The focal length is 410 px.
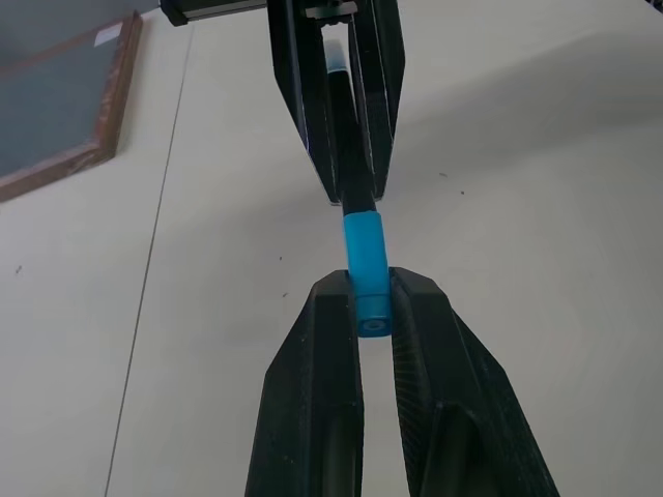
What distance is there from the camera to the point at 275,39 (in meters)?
0.114

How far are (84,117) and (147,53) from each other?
0.415 feet

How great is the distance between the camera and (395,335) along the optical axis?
0.088m

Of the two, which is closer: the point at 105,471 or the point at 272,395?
the point at 272,395

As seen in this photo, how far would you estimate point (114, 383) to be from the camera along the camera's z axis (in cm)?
23.6

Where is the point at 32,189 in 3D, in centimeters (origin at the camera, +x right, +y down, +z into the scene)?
(-28.1, -5.6, 37.5)

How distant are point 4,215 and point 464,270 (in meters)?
0.404

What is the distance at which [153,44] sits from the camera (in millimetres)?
485

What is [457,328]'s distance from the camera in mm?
72

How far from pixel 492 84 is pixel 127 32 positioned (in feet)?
1.496

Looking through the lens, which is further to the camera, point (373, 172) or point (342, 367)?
point (373, 172)

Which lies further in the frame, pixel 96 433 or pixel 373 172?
pixel 96 433

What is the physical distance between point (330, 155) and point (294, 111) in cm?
1.6

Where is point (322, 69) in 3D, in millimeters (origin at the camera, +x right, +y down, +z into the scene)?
(-3, -49, 111)

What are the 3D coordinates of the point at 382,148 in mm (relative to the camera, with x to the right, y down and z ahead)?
(14, -28, 115)

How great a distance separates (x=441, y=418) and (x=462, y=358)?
1.1cm

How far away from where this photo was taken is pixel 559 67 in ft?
0.888

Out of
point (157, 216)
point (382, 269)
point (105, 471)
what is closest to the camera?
point (382, 269)

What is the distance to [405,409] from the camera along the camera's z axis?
0.245 ft

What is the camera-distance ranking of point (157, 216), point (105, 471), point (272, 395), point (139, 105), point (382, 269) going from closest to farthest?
point (272, 395), point (382, 269), point (105, 471), point (157, 216), point (139, 105)

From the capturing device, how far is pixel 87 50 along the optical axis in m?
0.502

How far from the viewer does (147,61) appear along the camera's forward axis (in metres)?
0.463
